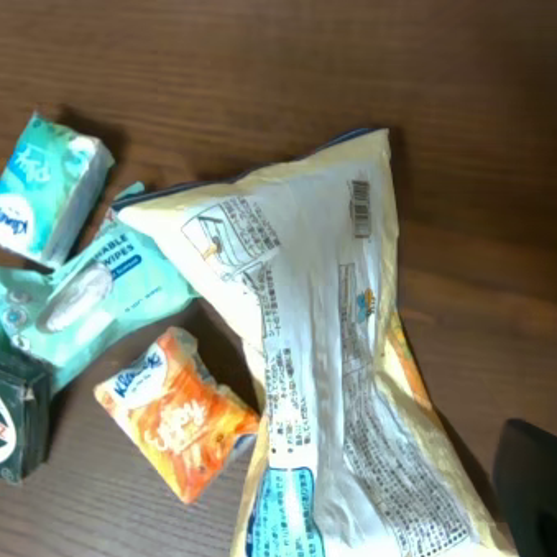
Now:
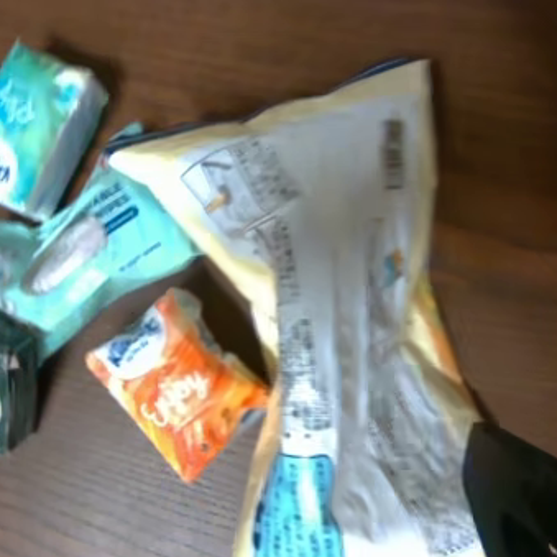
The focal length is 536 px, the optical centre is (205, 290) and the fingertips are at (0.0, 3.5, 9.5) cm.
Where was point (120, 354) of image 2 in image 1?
[126, 385]
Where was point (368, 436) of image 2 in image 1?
[346, 453]
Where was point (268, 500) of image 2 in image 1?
[258, 511]
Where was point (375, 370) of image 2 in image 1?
[351, 395]
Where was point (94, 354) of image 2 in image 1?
[102, 386]
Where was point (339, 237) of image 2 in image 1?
[315, 279]
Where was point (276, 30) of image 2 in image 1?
[262, 101]
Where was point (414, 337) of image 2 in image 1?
[387, 368]
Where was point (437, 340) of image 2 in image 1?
[408, 371]
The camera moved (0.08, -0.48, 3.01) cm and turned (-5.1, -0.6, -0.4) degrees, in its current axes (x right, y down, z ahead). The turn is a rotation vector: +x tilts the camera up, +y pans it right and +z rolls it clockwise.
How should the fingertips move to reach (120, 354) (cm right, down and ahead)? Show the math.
In image 1: (126, 385)
Lens distortion: small
Corrected for the turn = (126, 385) rotated by (5.1, 0.6, 0.4) degrees = (132, 336)
Shift in y = 336 - 354 = -18 px
Pixels from centre = 336 - 290 = 46 px
Depth = (focal length * move down - pixels from centre * move ahead) / shift = (536 * (-0.48) - 46 * 3.01) / (-18) = (-257.28 - 138.46) / (-18) = -395.74 / (-18) = 22.0 cm
Right of the camera = (x - centre x) * depth / focal length = (120 - 205) * 22.0 / 536 = -3.5 cm
Down from the camera = (y - centre y) * depth / focal length = (354 - 290) * 22.0 / 536 = 2.6 cm
Offset = (right, down, depth) - fingertips = (-3.5, 2.6, 22.0) - (0.0, 3.5, 9.5) = (-3.5, -0.9, 12.5) cm
Would the fingertips close on that exact spot? no
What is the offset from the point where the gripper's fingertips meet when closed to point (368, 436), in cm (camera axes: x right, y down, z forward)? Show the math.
In image 1: (346, 453)
Lens distortion: small
Corrected for the turn = (346, 453) rotated by (5.1, 0.6, 0.4) degrees = (348, 403)
Shift in y = 403 - 436 = -33 px
Pixels from centre = 403 - 290 = 113 px
Depth = (focal length * move down - pixels from centre * move ahead) / shift = (536 * (-0.48) - 113 * 3.01) / (-33) = (-257.28 - 340.13) / (-33) = -597.41 / (-33) = 18.1 cm
Right of the camera = (x - centre x) * depth / focal length = (368 - 205) * 18.1 / 536 = 5.5 cm
Down from the camera = (y - centre y) * depth / focal length = (436 - 290) * 18.1 / 536 = 4.9 cm
Offset = (right, down, depth) - fingertips = (5.5, 4.9, 18.1) - (0.0, 3.5, 9.5) = (5.5, 1.4, 8.6) cm
Would the fingertips close on that exact spot? no
